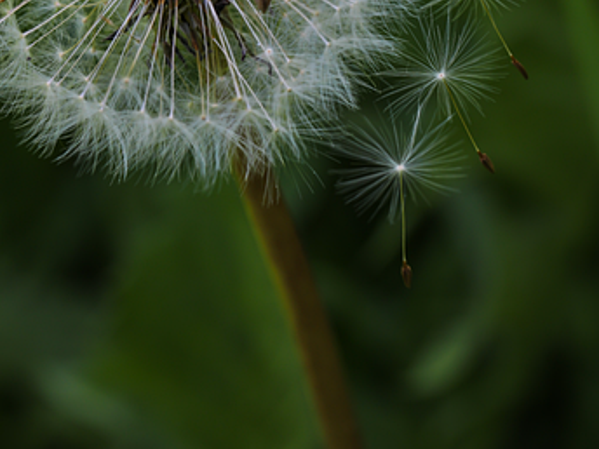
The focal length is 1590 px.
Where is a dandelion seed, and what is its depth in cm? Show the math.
Location: (397, 169)
Edge pixels: (403, 281), (422, 108)
Size in pixels = √((422 - 403)² + (281 - 108)²) = 174 px
Actual size ≈ 1.3 cm
Depth = focal length × actual size / size in pixels = 1590 × 1.3 / 174 = 11.9 cm
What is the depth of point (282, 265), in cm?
11.2
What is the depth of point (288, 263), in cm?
11.2
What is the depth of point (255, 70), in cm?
12.2
